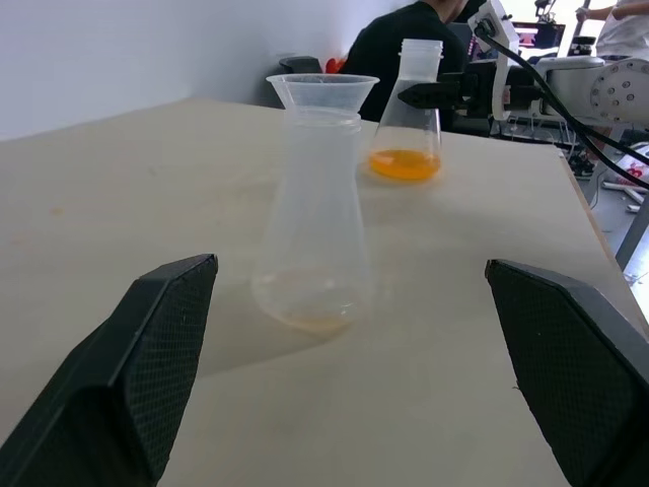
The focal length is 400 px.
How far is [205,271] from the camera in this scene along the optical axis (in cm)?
9.5

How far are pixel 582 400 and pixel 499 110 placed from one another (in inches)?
14.24

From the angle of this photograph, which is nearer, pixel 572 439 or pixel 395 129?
pixel 572 439

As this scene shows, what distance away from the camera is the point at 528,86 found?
0.357m

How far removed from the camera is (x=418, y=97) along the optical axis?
1.347 feet

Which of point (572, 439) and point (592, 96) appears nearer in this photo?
point (572, 439)

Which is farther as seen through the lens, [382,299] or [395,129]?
[395,129]

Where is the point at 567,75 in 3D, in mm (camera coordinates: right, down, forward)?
(214, -149, 347)

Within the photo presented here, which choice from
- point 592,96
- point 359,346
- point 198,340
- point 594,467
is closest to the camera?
point 594,467

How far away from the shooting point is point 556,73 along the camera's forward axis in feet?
1.156

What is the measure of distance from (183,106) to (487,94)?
0.624 meters

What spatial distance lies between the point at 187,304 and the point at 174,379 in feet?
0.048

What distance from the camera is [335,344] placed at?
23.9 centimetres

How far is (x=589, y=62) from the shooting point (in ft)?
1.109

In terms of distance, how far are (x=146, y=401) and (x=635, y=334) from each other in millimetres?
79

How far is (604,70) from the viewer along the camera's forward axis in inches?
12.85

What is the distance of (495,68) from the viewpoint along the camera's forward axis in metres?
0.368

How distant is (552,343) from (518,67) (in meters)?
0.359

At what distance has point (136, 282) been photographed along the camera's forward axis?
0.075m

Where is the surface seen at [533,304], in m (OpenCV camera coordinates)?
(0.043, 0.012, 0.081)

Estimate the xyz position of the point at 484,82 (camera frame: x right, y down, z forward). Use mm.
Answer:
(151, -154, 375)

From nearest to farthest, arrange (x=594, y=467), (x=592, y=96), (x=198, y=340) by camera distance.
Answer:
(x=594, y=467)
(x=198, y=340)
(x=592, y=96)

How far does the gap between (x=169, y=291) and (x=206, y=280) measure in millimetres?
23
